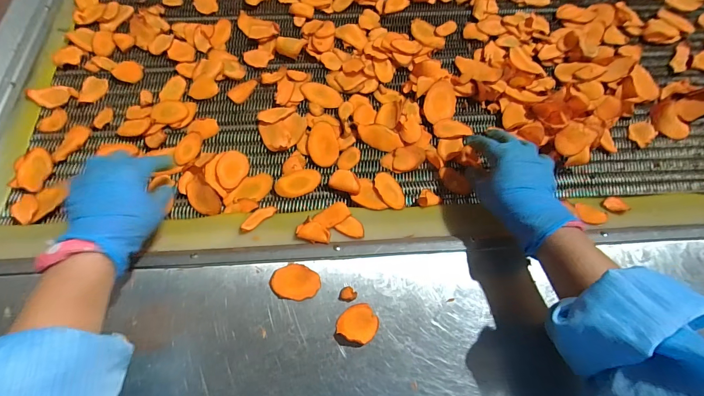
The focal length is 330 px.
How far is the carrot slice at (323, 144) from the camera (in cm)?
48.7
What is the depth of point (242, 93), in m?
0.52
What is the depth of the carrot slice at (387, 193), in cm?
45.3
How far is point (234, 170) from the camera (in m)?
0.46
